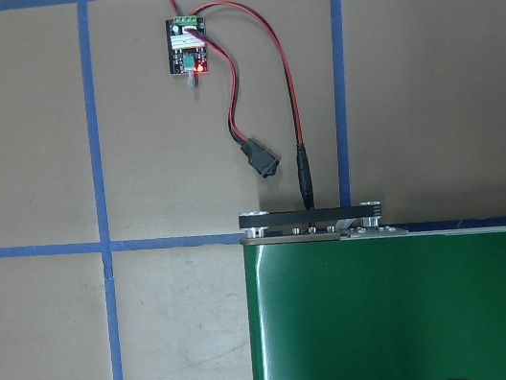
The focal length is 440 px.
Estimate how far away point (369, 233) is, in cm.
36.0
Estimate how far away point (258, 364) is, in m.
0.368
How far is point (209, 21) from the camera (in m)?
0.416
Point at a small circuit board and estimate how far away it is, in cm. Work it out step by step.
Pixel: (187, 50)
Edges: (168, 46), (205, 43)
Apparent size = sqrt((205 - 168)^2 + (46 - 43)^2) = 37 px
Physical size ≈ 3.5 cm
Distance = focal length * physical size / apparent size = 440 * 3.5 / 37 = 41.6 cm
